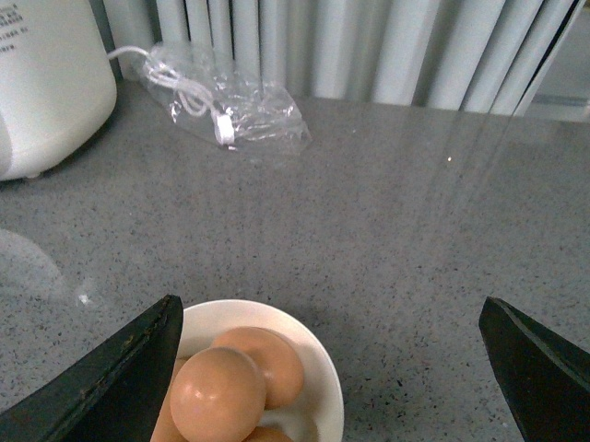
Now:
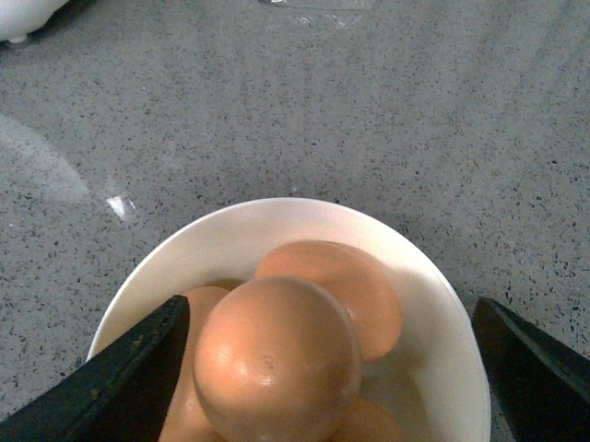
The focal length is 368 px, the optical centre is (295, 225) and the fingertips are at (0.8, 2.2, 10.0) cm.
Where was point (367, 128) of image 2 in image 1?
[293, 244]
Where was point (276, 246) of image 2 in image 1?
[224, 331]
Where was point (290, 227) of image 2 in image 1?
[234, 318]
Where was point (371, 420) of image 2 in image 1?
[277, 441]
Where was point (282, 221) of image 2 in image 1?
[228, 314]
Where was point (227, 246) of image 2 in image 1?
[190, 331]
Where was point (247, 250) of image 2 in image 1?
[204, 334]
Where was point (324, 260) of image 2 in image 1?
[254, 339]
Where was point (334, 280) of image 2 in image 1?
[259, 352]
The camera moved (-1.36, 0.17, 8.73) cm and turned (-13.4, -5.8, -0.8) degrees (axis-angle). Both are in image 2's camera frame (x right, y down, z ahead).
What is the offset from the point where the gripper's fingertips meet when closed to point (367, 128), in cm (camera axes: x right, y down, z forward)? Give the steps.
Match in image 1: (293, 244)
Lens distortion: small
With the camera's turn undone = (293, 244) rotated by (13.4, 5.8, 0.8) degrees = (331, 157)
Disparity in x = 331 − 367 = -36 px
Pixels from centre = 331 − 295 = 36 px
Depth = (focal length × move right − pixels from centre × move ahead) / disparity = (368 × (-1.36) − 36 × 8.73) / (-36) = (-500.48 − 314.28) / (-36) = -814.76 / (-36) = 22.6 cm
Right of the camera = (x − centre x) × depth / focal length = (367 − 295) × 22.6 / 368 = 4.4 cm
Down from the camera = (y − centre y) × depth / focal length = (128 − 225) × 22.6 / 368 = -6.0 cm
Offset = (right, down, depth) − fingertips = (4.4, -6.0, 22.6) − (0.8, 2.2, 10.0) = (3.6, -8.2, 12.6) cm
Is that point where the fingertips would close? no
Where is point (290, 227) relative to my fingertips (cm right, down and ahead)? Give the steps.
Match in image 1: (234, 318)
Lens distortion: small, but the shift is too small to rely on once the turn is undone
Estimated depth ≈ 13.7 cm
Right of the camera = (x − centre x) × depth / focal length = (290 − 295) × 13.7 / 368 = -0.2 cm
Down from the camera = (y − centre y) × depth / focal length = (227 − 225) × 13.7 / 368 = 0.1 cm
Offset = (right, down, depth) − fingertips = (-0.2, 0.1, 13.7) − (0.8, 2.2, 10.0) = (-1.0, -2.1, 3.7) cm
Is that point where the fingertips would close? no
